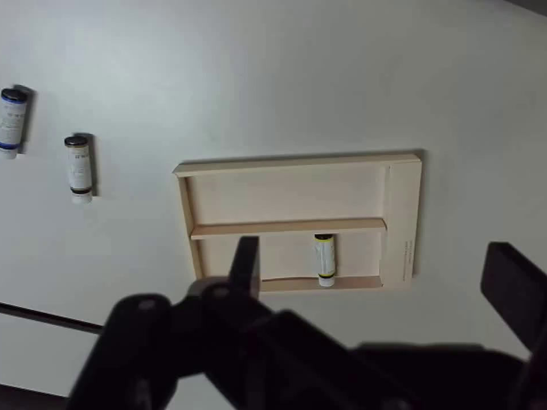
Work out how far the bottle at (325,258) is from the camera's viewpoint.
Answer:
529 millimetres
Find the distance between pixel (333,287) and the camera.
Answer:
555 millimetres
Where in the image do you see the tray, and how far from the camera (in mm)?
Answer:
(403,222), 501 millimetres
does the camera sit more than 900 millimetres from pixel (407,196)
Answer:
No
